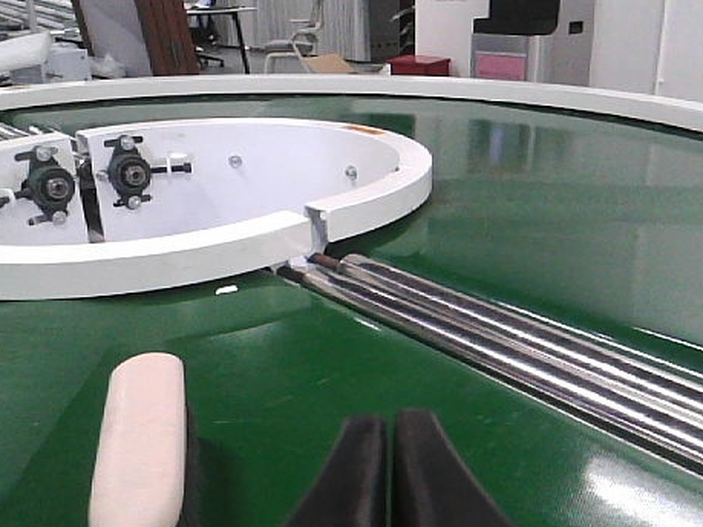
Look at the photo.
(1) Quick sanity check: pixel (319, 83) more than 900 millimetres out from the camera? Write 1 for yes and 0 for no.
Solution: 1
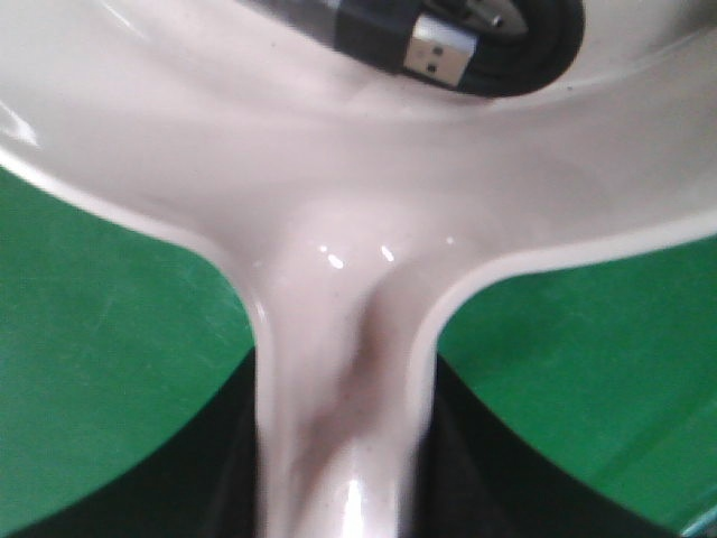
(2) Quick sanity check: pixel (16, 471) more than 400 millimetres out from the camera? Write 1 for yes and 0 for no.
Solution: 0
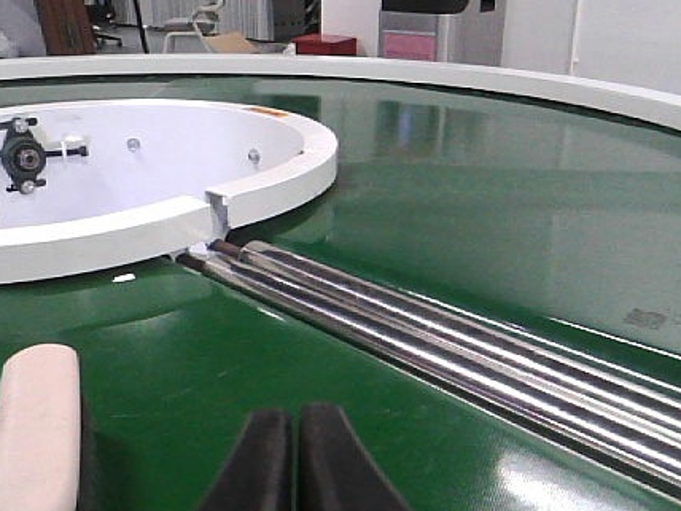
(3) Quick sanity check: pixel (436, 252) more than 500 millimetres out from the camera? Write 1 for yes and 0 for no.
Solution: 1
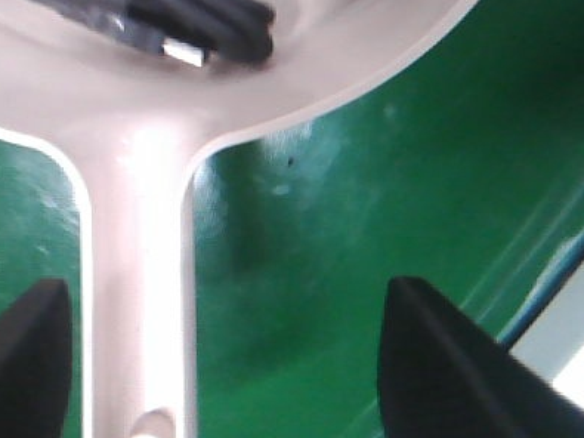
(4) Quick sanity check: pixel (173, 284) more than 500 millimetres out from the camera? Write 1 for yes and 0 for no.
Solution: 0
